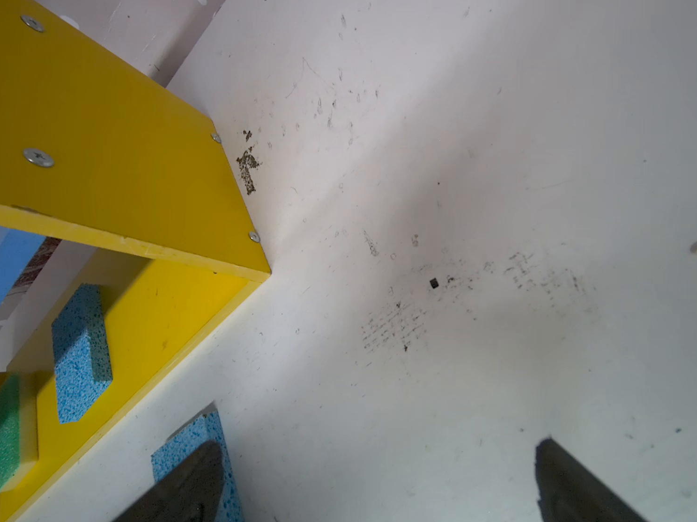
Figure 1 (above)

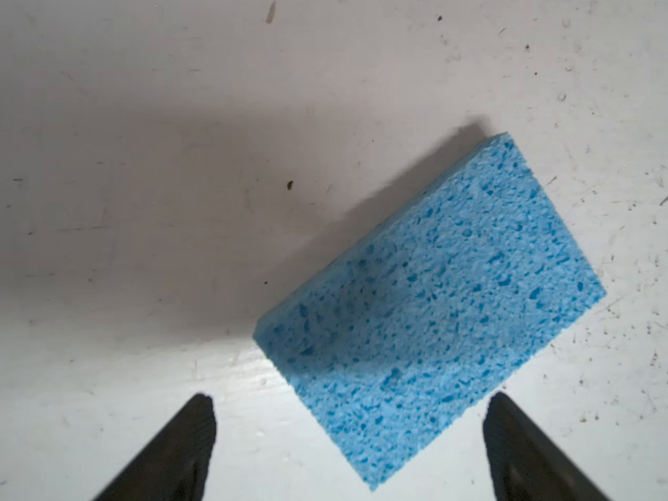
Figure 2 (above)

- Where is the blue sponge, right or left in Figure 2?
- right
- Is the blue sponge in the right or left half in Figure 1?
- left
